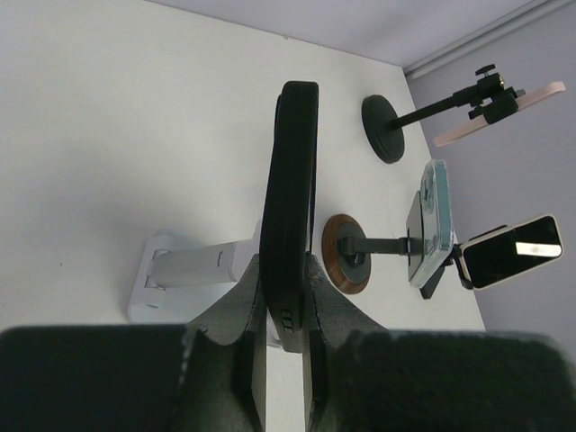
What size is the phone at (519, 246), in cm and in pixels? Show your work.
Actual size ≈ 15.1 cm
Endpoints: (463, 270), (558, 231)
Apparent size = √((558 − 463)² + (270 − 231)²) = 103 px
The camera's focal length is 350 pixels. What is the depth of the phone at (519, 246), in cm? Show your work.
Depth = focal length × actual size / apparent size = 350 × 15.1 / 103 = 51.3 cm
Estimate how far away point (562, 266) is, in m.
0.69
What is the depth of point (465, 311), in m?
0.69
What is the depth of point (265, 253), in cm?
9.3
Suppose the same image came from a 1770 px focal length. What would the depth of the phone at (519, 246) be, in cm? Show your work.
Depth = focal length × actual size / apparent size = 1770 × 15.1 / 103 = 259.5 cm
